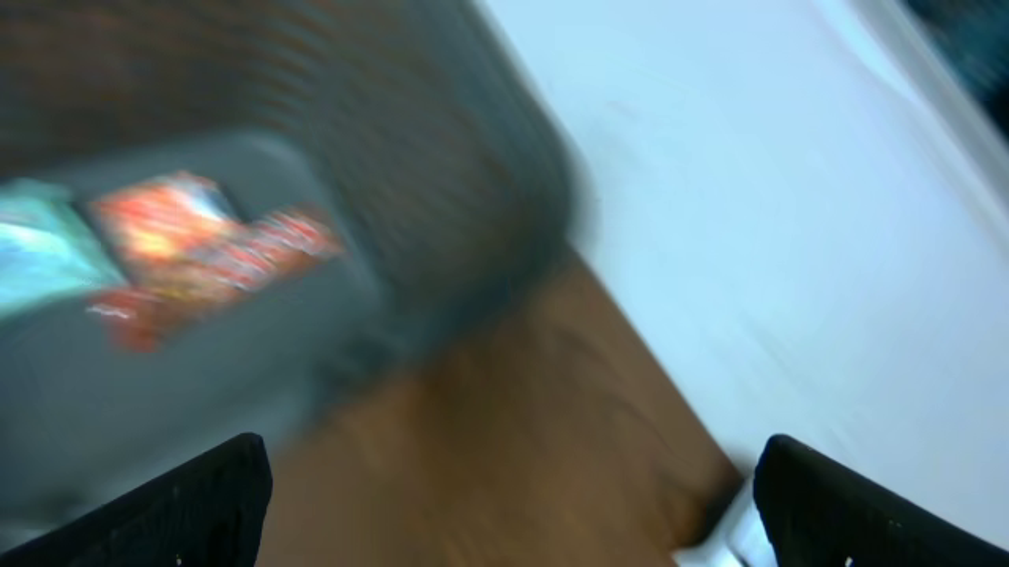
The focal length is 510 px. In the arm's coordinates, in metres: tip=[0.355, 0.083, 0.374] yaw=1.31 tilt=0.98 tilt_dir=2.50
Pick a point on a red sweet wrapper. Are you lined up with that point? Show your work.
Red sweet wrapper: at (289, 241)
Going straight down, the gripper lands at: (269, 497)
Error right in the picture ≈ -0.026 m (measured parallel to the ground, though from here the point appears right of the landing spot)
Error up in the picture ≈ 0.202 m
Picture right, in the arm's axes = (cos(yaw), sin(yaw)) = (cos(1.31), sin(1.31)) = (0.258, 0.966)
Picture up, in the arm's axes = (-sin(yaw), cos(yaw)) = (-0.966, 0.258)
Move = error right × picture right + error up × picture up = -0.026 × (0.258, 0.966) + 0.202 × (-0.966, 0.258) = (-0.202, 0.027) m
Goal = tip + move = (0.355, 0.083) + (-0.202, 0.027) = (0.153, 0.110) m
Length of the move = √((-0.202)² + 0.027²) = 0.204 m
Lined up (within 0.02 m)? 0.204 ≥ 0.02, so no
